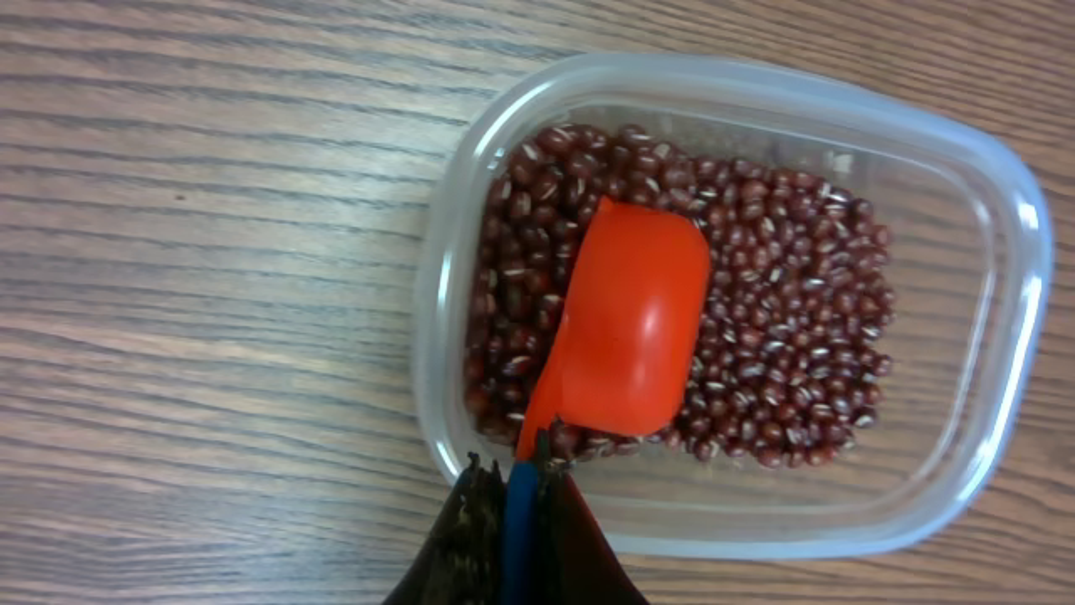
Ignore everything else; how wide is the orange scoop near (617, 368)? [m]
0.033m.
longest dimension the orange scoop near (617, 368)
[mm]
55mm.
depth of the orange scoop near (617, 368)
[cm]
12.4cm.
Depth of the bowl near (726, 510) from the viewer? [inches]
8.8in.
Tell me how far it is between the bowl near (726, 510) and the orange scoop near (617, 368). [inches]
5.3in.
